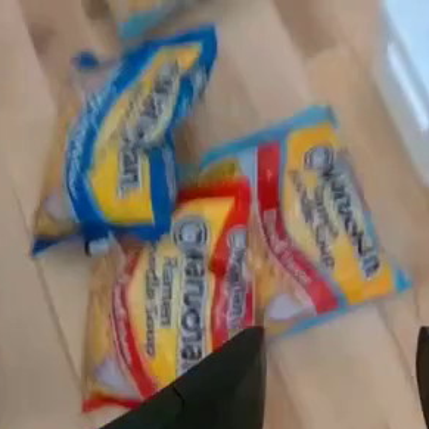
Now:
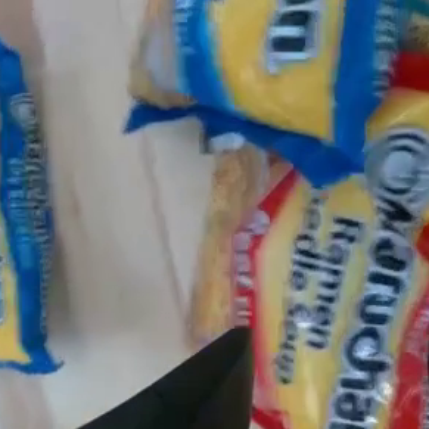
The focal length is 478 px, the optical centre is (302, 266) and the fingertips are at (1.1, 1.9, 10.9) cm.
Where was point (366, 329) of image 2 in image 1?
[189, 309]
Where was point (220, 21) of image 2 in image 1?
[93, 179]
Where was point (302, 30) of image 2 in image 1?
[133, 174]
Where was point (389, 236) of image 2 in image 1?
[192, 261]
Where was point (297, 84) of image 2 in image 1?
[134, 199]
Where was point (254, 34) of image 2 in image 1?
[111, 181]
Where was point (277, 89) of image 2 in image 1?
[125, 204]
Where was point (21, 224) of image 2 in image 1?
out of view
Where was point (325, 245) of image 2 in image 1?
[161, 271]
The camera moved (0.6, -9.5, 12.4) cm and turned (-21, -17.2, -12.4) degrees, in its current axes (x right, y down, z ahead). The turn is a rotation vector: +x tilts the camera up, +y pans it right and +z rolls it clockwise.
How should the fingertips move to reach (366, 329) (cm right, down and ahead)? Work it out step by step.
In image 1: (189, 309)
Lens distortion: small
With the camera's turn undone = (189, 309) rotated by (21, 17.2, 12.4) degrees = (346, 121)
Shift in y = 121 - 329 = -208 px
Pixels from centre = 121 - 266 = -145 px
Depth = (focal length * move down - pixels from centre * move ahead) / shift = (478 * (-9.5) - (-145) * 12.4) / (-208) = (-4541 - (-1798)) / (-208) = -2743 / (-208) = 13.2 cm
Right of the camera = (x - centre x) * depth / focal length = (366 - 302) * 13.2 / 478 = 1.8 cm
Down from the camera = (y - centre y) * depth / focal length = (329 - 266) * 13.2 / 478 = 1.7 cm
Offset = (right, down, depth) - fingertips = (1.8, 1.7, 13.2) - (1.1, 1.9, 10.9) = (0.7, -0.2, 2.3) cm
Between the fingers? no
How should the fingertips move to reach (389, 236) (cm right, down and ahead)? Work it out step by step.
In image 1: (192, 261)
Lens distortion: small
With the camera's turn undone = (192, 261) rotated by (21, 17.2, 12.4) degrees = (359, 69)
Shift in y = 69 - 236 = -167 px
Pixels from centre = 69 - 266 = -197 px
Depth = (focal length * move down - pixels from centre * move ahead) / shift = (478 * (-9.5) - (-197) * 12.4) / (-167) = (-4541 - (-2442.8)) / (-167) = -2098.2 / (-167) = 12.6 cm
Right of the camera = (x - centre x) * depth / focal length = (389 - 302) * 12.6 / 478 = 2.3 cm
Down from the camera = (y - centre y) * depth / focal length = (236 - 266) * 12.6 / 478 = -0.8 cm
Offset = (right, down, depth) - fingertips = (2.3, -0.8, 12.6) - (1.1, 1.9, 10.9) = (1.2, -2.7, 1.7) cm
Between the fingers? no
